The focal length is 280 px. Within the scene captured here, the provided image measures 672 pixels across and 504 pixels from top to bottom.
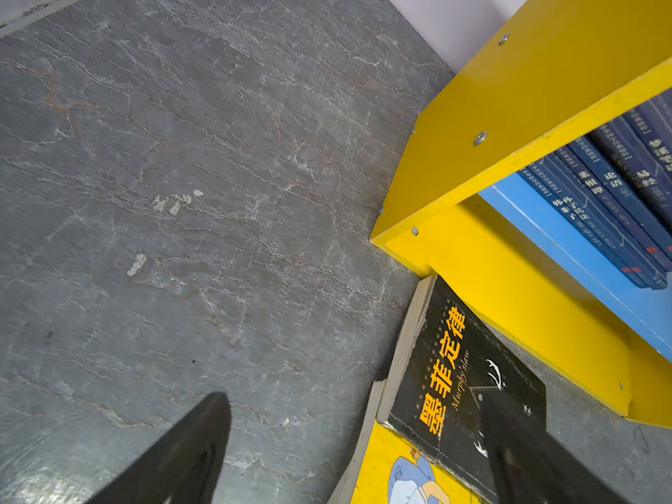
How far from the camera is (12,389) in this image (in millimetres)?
181

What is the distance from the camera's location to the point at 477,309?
1.095 feet

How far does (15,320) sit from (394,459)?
27.8cm

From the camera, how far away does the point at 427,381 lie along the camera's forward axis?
10.09 inches

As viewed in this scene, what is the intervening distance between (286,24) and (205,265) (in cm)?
27.7

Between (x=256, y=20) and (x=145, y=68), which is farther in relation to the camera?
(x=256, y=20)

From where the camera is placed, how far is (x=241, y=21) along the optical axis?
0.304 metres

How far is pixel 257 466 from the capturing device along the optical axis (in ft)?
0.719

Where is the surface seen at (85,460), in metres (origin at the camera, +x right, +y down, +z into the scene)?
(-0.155, 0.120, 0.185)

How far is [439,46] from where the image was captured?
0.438 meters

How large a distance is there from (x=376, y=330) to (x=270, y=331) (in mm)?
105

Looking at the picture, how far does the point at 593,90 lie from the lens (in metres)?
0.128

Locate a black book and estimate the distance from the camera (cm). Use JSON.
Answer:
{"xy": [465, 371], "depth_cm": 28.5}

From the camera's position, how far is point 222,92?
0.910ft

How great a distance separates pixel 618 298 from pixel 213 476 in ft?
0.974

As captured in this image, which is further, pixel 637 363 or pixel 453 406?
pixel 637 363

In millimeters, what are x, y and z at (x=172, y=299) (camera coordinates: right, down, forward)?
(-123, 34, 223)

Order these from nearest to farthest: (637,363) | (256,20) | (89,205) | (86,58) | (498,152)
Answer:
(498,152)
(89,205)
(86,58)
(256,20)
(637,363)
